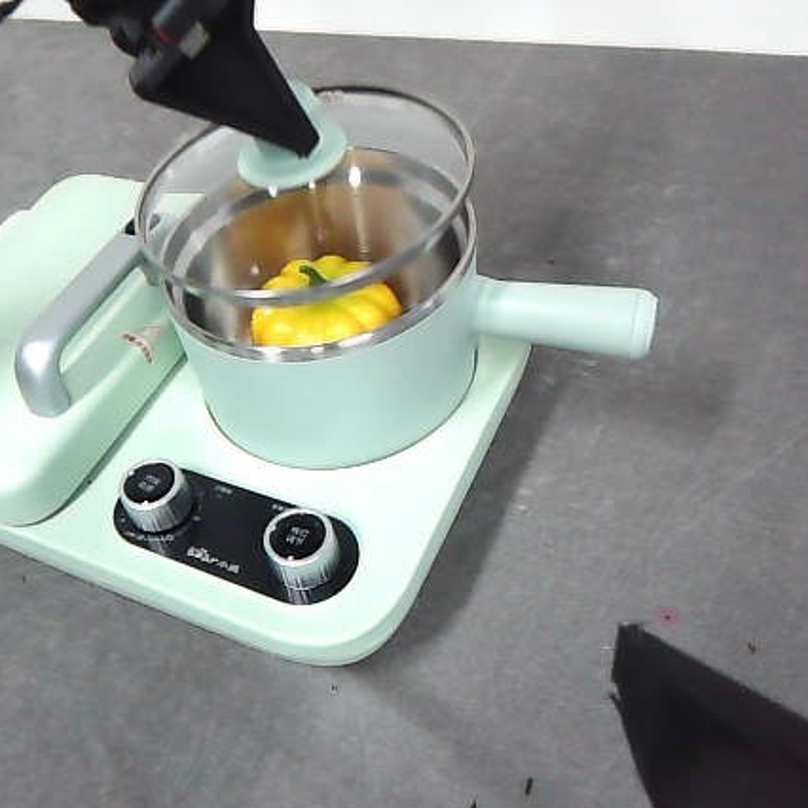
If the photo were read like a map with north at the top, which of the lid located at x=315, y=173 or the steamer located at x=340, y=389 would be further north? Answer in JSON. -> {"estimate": "the lid"}
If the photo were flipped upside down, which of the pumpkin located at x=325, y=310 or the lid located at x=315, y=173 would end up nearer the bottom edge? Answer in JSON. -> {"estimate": "the lid"}
